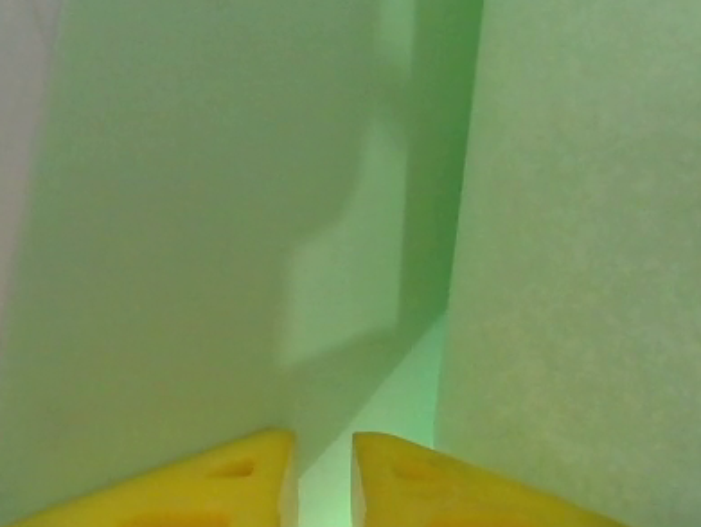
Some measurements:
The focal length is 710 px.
**what is distance of the paper seen at (644, 180) to the camera
Use centimeters.**
6.7

**distance from camera to the point at (527, 270) in centimeters?**
7.6

**Checking: how far is the paper seen at (644, 180) from the point at (665, 500) in centimeters?**
2.9

**What distance separates the point at (132, 175) from the camera in centimeters?**
6.1

**Can you tell if the point at (457, 470) is more than 10 cm away from the camera? Return a boolean.**
False

**Give an estimate of the distance between the point at (527, 270) and the point at (87, 238). Use centimeters.**
4.5

**distance from camera to the point at (87, 238) in centimeters?**
6.0

